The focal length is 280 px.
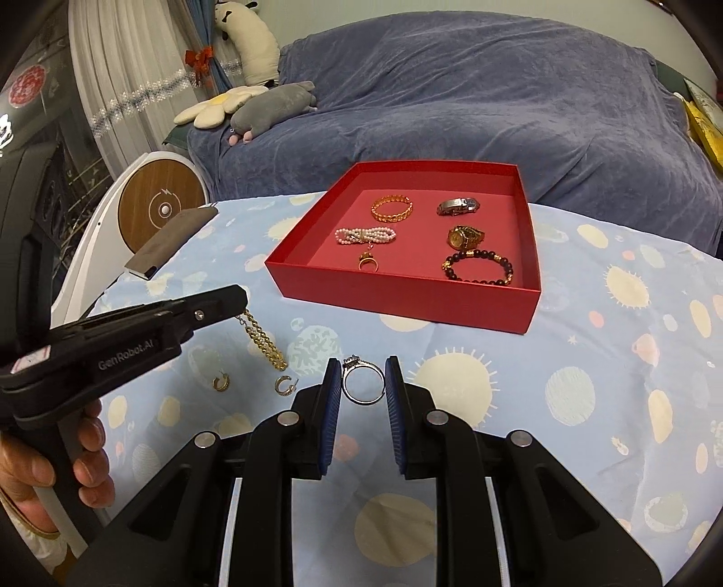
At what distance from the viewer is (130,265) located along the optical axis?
434 millimetres

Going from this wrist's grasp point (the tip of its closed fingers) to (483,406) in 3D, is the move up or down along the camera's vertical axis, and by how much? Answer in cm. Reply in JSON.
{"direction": "down", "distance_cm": 4.2}

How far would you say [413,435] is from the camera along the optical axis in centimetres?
7.3

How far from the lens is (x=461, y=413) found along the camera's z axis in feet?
0.557

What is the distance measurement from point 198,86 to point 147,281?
1.543 metres

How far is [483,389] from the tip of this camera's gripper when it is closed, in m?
0.104

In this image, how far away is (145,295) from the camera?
361 millimetres

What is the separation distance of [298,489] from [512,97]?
1185mm

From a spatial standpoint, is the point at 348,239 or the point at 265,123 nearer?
the point at 348,239

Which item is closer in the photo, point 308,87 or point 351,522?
point 351,522

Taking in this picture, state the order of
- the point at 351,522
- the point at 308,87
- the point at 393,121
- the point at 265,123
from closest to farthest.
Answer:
the point at 351,522, the point at 393,121, the point at 265,123, the point at 308,87

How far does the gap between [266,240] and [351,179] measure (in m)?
0.151

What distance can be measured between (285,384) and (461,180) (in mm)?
336

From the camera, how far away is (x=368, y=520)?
0.427 feet

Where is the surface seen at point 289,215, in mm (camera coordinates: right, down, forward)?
(-113, -122, 416)

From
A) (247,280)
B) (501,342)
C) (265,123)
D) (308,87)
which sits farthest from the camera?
(308,87)

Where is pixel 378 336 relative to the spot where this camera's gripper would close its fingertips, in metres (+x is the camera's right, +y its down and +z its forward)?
(0.013, -0.001, 0.100)

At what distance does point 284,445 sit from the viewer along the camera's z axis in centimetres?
6.7

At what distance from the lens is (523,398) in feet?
0.538

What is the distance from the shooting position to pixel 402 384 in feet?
0.326

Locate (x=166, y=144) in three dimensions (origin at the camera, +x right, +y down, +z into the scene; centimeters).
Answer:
(-101.6, -77.4, 102.2)

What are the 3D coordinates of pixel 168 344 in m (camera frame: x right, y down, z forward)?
(-0.075, 0.020, 0.088)

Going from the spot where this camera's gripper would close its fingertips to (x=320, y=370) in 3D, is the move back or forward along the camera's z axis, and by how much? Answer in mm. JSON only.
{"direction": "forward", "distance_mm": 88}

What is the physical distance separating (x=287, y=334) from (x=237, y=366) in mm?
57

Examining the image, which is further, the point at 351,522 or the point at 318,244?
the point at 318,244

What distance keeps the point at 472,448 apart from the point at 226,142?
1364 millimetres

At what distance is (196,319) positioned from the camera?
12.5cm
